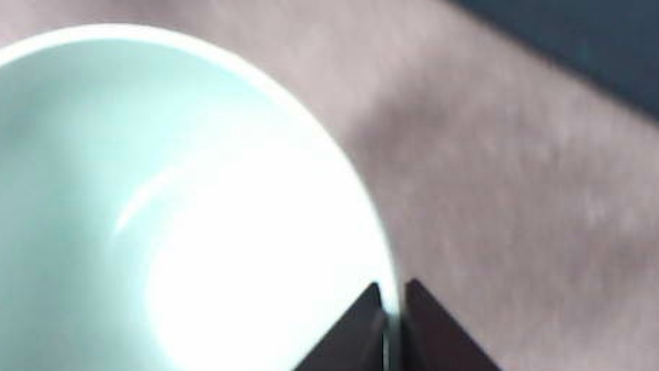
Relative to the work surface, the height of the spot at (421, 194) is 0.0 centimetres.
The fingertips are 11.7 centimetres off the work surface.
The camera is 24.1 centimetres above the work surface.
